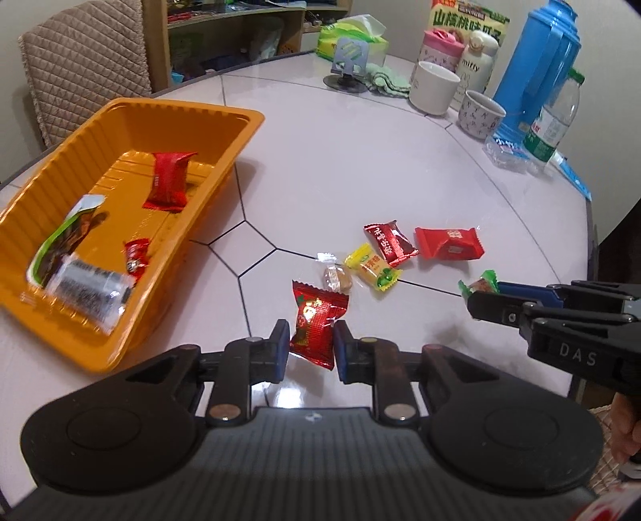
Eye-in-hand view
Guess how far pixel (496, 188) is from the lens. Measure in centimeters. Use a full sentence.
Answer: The distance between the lens and pixel (496, 188) is 38.9 centimeters.
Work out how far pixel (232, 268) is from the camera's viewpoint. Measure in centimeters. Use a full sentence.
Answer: Pixel (232, 268) has a depth from the camera of 25.2 centimeters.
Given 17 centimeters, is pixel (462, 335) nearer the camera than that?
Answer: No.
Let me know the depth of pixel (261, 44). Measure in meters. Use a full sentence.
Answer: Along the camera's viewing axis, pixel (261, 44) is 1.078 meters out.
